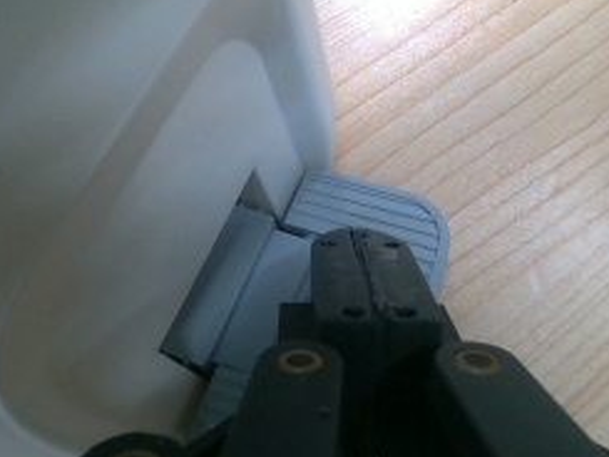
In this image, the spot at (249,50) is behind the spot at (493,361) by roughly 2.3 centimetres.
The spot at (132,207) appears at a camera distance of 7.4 centimetres.
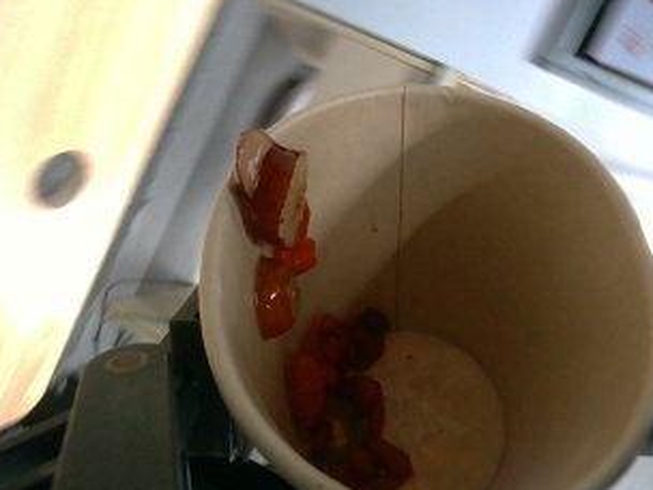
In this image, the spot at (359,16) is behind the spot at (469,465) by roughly 130.1 centimetres.
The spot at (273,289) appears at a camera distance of 9.5 centimetres.
